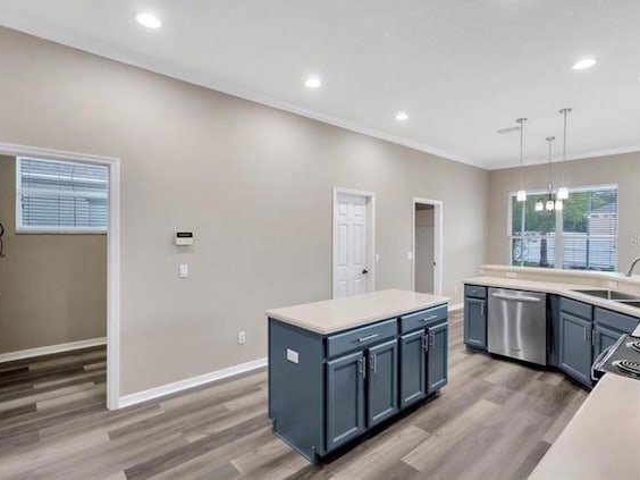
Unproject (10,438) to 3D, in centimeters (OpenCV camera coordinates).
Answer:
(-224, 144, 263)

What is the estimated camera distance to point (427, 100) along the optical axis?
4.10 meters

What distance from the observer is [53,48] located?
2796 mm

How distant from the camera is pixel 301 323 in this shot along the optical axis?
92.3 inches

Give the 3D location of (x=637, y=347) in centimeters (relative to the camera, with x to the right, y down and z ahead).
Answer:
(157, 53, 171)

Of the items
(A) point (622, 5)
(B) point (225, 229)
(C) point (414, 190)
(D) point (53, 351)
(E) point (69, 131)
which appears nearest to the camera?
(A) point (622, 5)

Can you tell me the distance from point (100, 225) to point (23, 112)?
8.24ft

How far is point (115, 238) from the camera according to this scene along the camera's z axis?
3056 millimetres

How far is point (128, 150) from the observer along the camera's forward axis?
3.13 m

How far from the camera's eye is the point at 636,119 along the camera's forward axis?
180 inches

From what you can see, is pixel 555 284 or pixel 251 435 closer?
pixel 251 435

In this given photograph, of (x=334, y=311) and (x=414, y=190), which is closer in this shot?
(x=334, y=311)

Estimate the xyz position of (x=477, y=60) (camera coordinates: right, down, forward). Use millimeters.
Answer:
(1395, -1587, 3111)

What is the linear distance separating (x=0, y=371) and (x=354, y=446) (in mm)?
3914

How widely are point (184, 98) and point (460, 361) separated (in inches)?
164

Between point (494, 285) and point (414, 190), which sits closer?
point (494, 285)

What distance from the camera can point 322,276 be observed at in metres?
4.61

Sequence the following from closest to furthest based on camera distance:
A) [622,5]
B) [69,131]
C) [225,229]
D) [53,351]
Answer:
1. [622,5]
2. [69,131]
3. [225,229]
4. [53,351]

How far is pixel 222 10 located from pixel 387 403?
3.09 metres

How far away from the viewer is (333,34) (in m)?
2.77

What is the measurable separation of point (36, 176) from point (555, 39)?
5712 millimetres

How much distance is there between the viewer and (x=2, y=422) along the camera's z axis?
2847 mm

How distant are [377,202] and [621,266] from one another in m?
4.48
